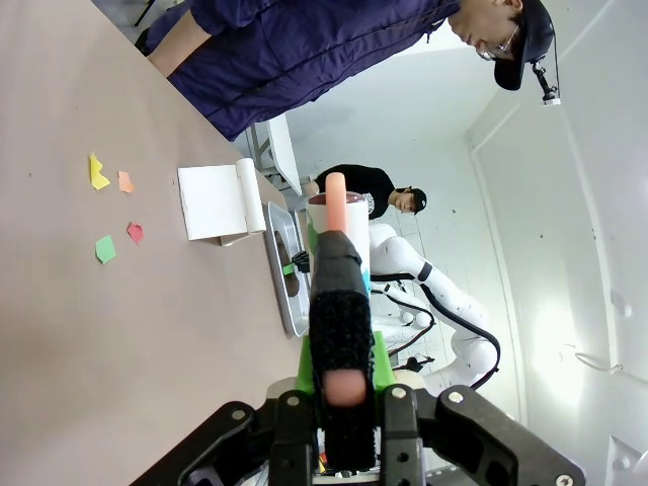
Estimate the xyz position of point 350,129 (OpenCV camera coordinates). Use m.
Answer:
(0.206, -1.418, 3.717)

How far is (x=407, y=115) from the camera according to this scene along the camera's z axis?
348.1cm

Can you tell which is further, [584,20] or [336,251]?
[584,20]

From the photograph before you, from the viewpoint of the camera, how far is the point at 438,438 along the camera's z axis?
0.318ft

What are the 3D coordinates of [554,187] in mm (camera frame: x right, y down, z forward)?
(1724, -576, 2435)

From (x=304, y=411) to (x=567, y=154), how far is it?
2769 mm

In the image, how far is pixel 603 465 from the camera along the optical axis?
195.5 centimetres

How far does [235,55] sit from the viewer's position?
0.623 m

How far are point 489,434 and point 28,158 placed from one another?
1.010 ft

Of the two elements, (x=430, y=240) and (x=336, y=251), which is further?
(x=430, y=240)

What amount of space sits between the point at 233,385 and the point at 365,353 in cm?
44.7

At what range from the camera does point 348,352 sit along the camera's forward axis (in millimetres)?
102

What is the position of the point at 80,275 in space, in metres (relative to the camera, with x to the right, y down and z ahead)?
(-0.198, 0.011, 0.242)

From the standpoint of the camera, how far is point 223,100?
28.17 inches

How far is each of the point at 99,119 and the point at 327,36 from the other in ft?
1.620

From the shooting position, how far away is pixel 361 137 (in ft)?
12.830

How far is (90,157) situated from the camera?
0.273 metres

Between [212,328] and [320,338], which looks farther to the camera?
[212,328]

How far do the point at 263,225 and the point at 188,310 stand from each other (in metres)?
0.162

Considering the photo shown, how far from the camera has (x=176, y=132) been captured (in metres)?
0.477

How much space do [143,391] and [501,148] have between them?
3.639m

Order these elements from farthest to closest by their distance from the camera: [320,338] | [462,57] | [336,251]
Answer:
[462,57]
[336,251]
[320,338]

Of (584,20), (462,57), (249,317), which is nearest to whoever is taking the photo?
(249,317)
